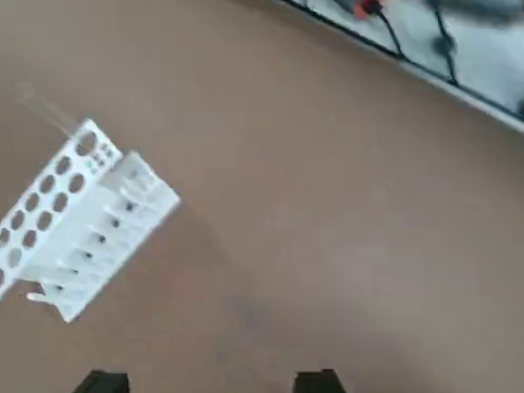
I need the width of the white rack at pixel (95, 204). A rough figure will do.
141 mm
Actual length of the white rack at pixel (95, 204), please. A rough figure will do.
206 mm
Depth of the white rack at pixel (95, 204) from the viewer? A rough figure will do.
477 mm
